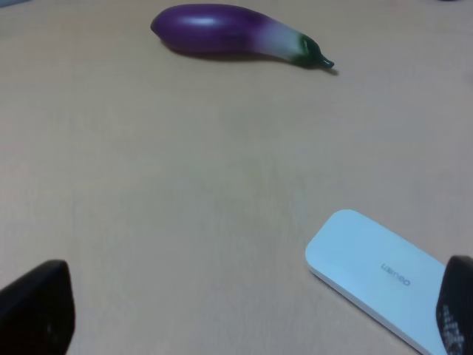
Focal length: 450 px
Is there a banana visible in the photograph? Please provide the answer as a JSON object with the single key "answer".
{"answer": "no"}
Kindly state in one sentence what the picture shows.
The picture shows a purple eggplant and a pale, rounded flat case on a plain tabletop, with dark gripper fingers at the sides.
Should the end effector go left or right so it's aligned with the purple eggplant at pixel (228, 30)?
Left
What is the vertical displacement of the purple eggplant at pixel (228, 30) from the gripper axis in the tool frame?
3.3 centimeters up
how far ahead along the gripper direction is the white flat case at pixel (377, 274)
17.3 centimeters
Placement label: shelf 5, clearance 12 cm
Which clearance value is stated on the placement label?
The stated clearance is 12 cm.
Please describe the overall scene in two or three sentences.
A purple eggplant and a pale, flat case with rounded corners and small printed lettering rest on a plain, light brownish surface. Dark gripper fingers intrude at the left and right edges of the view, and a small part of a dark object appears at the top right edge.
